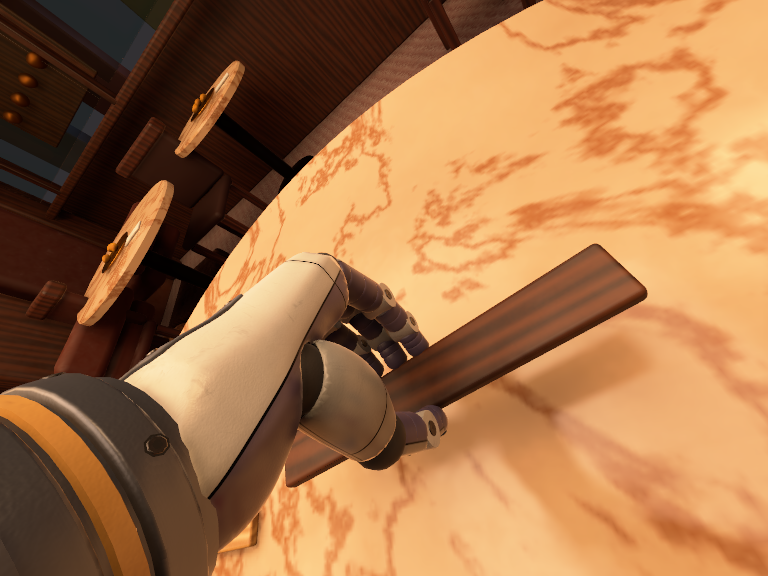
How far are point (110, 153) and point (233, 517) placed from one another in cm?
363.1

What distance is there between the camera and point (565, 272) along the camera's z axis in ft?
0.522

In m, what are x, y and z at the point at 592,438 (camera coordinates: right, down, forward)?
(0.119, 0.086, 0.184)

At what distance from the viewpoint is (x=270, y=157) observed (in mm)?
2310

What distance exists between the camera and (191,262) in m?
3.420

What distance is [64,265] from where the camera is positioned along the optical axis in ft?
7.481

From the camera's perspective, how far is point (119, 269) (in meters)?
1.529

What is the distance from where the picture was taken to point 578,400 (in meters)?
0.195

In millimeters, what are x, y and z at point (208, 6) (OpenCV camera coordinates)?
(-1122, -1800, 2056)

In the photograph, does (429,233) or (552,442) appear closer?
(552,442)

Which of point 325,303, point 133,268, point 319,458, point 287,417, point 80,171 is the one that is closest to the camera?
point 287,417

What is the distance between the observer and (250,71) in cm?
236.8

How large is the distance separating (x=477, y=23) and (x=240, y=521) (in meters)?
2.465

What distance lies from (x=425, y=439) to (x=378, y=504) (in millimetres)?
146

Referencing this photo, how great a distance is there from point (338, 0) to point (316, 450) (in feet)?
9.151

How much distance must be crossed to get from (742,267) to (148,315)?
2.499 m

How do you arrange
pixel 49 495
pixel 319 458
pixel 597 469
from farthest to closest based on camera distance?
pixel 319 458
pixel 597 469
pixel 49 495

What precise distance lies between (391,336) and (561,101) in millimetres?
274

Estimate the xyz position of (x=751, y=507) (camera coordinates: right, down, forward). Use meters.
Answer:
(0.161, 0.096, 0.141)

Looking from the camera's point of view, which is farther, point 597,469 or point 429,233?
point 429,233

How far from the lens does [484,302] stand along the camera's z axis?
0.260 metres

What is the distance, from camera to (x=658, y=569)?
15.0 centimetres

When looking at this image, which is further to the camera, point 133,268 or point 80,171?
point 80,171
